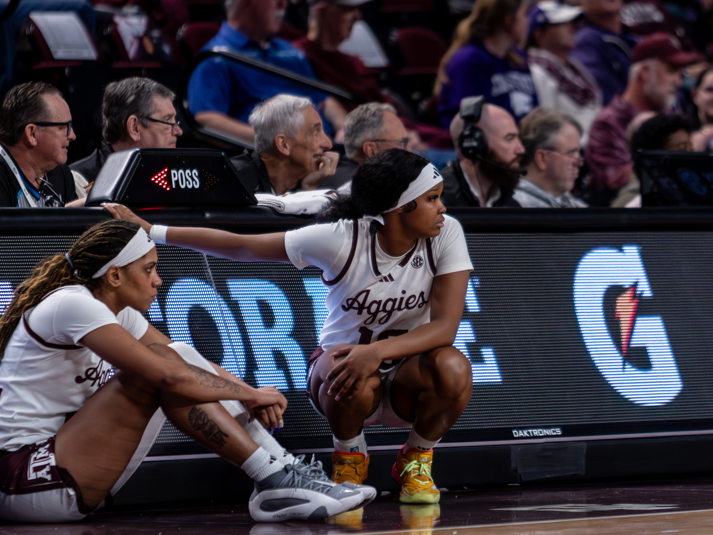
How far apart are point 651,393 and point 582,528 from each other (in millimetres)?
3031

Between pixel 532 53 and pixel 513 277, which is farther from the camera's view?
pixel 532 53

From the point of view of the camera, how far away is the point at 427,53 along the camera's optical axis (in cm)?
2062

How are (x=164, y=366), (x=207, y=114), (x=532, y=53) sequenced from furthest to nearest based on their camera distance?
(x=532, y=53) > (x=207, y=114) > (x=164, y=366)

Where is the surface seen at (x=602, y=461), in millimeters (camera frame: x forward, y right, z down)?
(10874, 980, 772)

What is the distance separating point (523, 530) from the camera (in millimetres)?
8205

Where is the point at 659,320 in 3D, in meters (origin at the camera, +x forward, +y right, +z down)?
(11.41, 1.27, 0.22)

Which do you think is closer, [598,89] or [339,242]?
[339,242]

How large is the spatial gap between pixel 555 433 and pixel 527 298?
0.60 metres

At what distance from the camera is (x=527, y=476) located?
10715 millimetres

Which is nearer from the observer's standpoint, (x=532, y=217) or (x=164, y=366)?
(x=164, y=366)

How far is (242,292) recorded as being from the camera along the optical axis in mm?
10364

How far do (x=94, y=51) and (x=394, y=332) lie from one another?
514 centimetres

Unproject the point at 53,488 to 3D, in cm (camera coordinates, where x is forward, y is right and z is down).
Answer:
(880, -98, 71)

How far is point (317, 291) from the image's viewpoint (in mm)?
10711

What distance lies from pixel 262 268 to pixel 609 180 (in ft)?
19.9

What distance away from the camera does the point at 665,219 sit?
38.1 ft

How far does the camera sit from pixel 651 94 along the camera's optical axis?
17.5 meters

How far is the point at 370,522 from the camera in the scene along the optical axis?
869 centimetres

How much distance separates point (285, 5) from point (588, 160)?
2.05 metres

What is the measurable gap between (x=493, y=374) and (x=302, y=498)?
210 cm

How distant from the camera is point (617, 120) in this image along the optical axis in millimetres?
16669

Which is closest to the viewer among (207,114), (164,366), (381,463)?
(164,366)
